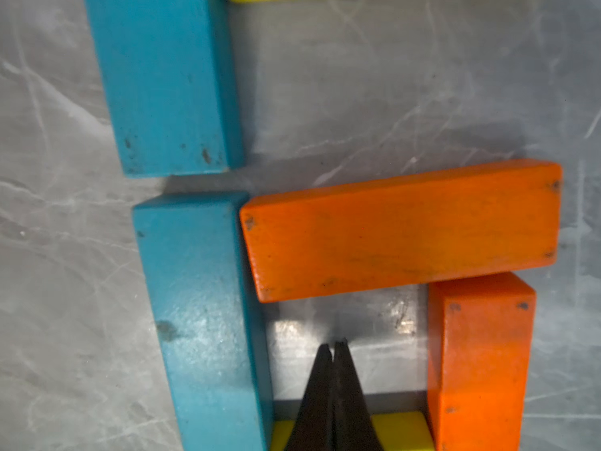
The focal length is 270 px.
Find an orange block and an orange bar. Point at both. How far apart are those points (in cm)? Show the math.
Orange block: pixel (467, 221), depth ≈ 7.8 cm
Orange bar: pixel (480, 309), depth ≈ 8.4 cm
Gap in the image plane ≈ 2.7 cm
Depth gap = 8.4 - 7.8 = 0.6 cm
Distance = √(gap in the image plane² + depth gap²) = √(2.7² + 0.6²) = 2.8 cm
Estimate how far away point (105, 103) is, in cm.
8.4
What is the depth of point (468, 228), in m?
0.078
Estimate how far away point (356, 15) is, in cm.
7.8
